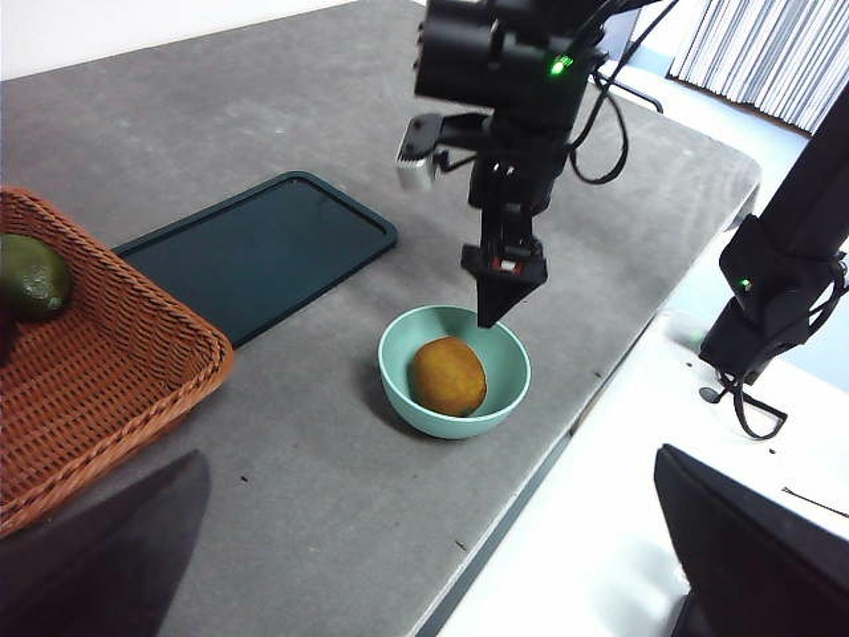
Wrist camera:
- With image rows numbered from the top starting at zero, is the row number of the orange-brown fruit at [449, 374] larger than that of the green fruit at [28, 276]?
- Yes
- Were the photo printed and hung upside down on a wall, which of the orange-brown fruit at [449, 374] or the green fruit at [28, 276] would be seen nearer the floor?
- The green fruit
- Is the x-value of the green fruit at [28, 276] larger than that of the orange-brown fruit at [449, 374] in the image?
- No
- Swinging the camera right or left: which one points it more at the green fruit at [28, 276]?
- Left
